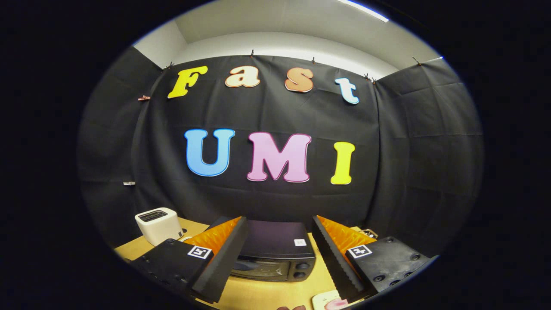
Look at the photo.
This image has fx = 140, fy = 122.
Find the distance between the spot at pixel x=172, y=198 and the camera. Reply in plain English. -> 26.3 in, roughly.
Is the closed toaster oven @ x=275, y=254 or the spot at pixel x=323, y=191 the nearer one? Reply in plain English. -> I'd say the closed toaster oven @ x=275, y=254.
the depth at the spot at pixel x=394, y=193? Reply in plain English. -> 28.0 in or so.
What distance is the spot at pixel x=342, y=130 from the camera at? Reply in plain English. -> The depth is 32.3 in.
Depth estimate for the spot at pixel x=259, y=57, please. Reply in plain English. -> I'd estimate 30.4 in.
